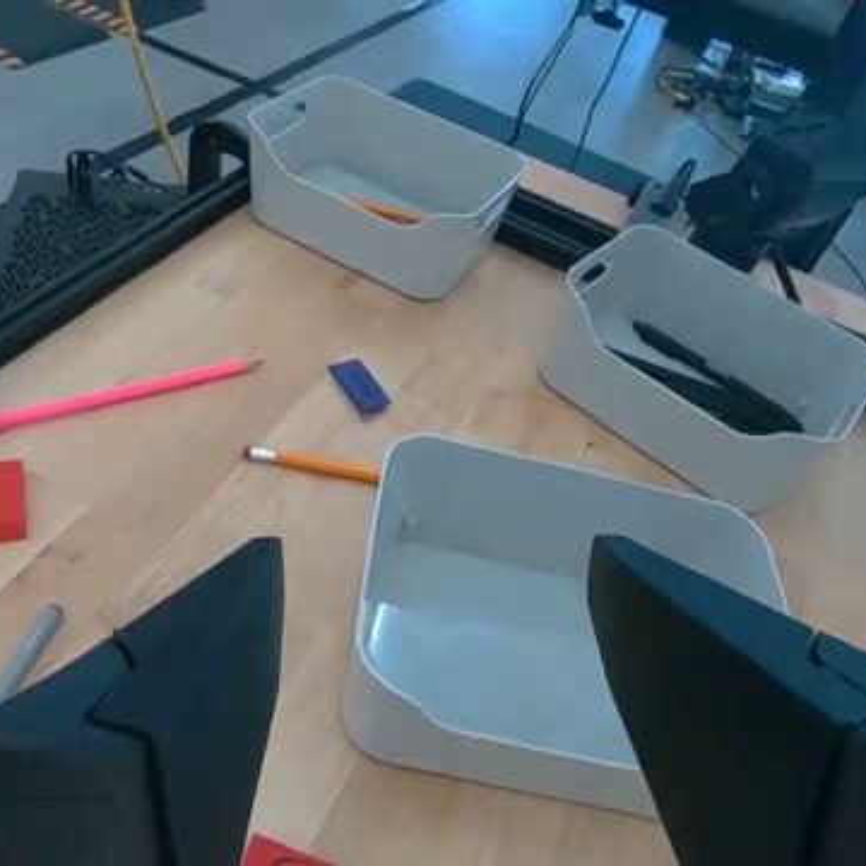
Should a gripper that must stay clear of the orange pencil seen at (263,455) avoid moving right from the pink pencil seen at (8,419), as seen by the camera?
A. no B. yes
B
Suppose a sheet of paper hides the photo's left half. Would most of the orange pencil seen at (263,455) be hidden?
A. yes B. no
A
Of the gripper's left or right sides in the wrist camera view, which one lacks the pink pencil seen at (8,419)?
A. right B. left
A
